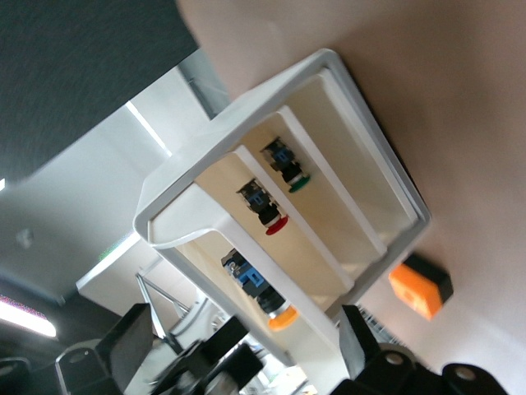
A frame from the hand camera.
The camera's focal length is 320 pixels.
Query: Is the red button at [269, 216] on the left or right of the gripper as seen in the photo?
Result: right
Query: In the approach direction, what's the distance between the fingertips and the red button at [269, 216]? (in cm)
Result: 27.8 cm
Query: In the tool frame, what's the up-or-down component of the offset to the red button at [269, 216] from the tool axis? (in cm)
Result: 1.6 cm up
